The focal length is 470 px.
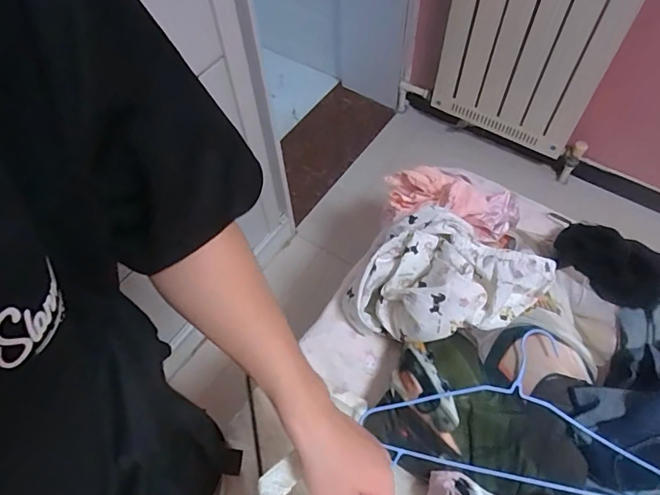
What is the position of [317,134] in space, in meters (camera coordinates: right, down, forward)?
(-0.045, -0.453, 1.884)

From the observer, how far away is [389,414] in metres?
0.70

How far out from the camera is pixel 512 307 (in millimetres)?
723

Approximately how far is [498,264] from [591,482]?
33.4cm

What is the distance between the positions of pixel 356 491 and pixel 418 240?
0.46 meters

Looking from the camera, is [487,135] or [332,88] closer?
[487,135]

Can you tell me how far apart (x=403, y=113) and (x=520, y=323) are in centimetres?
131.9

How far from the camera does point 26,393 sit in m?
0.32

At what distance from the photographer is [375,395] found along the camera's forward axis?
2.734ft

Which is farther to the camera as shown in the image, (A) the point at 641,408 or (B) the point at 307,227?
(B) the point at 307,227

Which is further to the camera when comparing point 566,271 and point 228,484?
point 566,271

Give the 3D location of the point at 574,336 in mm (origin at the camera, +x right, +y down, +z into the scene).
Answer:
(387, 140, 708)

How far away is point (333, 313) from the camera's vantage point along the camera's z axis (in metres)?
0.90

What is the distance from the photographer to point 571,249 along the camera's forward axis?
849mm

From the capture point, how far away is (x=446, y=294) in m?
0.69

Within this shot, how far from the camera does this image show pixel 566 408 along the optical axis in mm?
654

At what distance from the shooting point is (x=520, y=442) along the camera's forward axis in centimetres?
65.4

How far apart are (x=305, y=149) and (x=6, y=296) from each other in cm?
157.3

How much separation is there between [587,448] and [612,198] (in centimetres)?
133.3

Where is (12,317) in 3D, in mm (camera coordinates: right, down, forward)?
(-145, 32, 227)

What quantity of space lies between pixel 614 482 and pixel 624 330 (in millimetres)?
290

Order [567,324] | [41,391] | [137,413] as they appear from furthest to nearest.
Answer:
[567,324], [137,413], [41,391]

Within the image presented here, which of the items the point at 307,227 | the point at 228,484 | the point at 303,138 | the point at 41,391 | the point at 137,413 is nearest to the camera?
the point at 41,391
